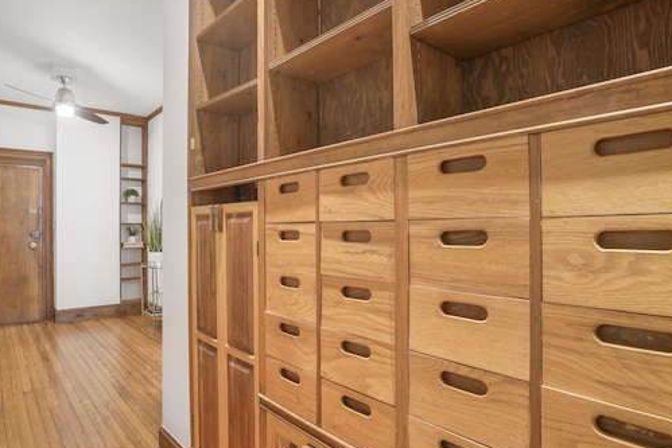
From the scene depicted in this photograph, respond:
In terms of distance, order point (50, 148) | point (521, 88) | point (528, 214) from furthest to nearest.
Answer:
point (50, 148) > point (521, 88) > point (528, 214)

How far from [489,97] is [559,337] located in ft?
2.26

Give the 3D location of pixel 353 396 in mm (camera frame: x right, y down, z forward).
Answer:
(48, 491, 1152)

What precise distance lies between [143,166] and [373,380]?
17.5ft

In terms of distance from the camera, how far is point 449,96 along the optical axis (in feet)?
3.81

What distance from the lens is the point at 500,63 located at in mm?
1153

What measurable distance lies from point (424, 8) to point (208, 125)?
1.29 m

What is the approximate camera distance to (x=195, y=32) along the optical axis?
78.5 inches

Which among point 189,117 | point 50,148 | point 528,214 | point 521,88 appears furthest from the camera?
point 50,148

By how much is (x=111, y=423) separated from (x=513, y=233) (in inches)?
107

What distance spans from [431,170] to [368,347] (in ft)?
1.67

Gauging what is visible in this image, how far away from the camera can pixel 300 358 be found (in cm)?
133

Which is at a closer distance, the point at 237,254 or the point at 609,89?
the point at 609,89

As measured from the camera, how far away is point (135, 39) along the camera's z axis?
3.34m

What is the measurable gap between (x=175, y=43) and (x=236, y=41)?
42cm

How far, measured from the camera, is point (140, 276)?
17.8 feet

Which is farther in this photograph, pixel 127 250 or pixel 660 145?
pixel 127 250

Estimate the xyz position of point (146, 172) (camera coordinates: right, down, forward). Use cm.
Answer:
(-266, -71, 551)

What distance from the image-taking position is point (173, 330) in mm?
2164

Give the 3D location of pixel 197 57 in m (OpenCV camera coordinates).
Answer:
(-0.70, -0.84, 2.00)

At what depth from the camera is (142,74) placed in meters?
4.06

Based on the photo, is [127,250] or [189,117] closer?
[189,117]

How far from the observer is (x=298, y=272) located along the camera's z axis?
1345 millimetres
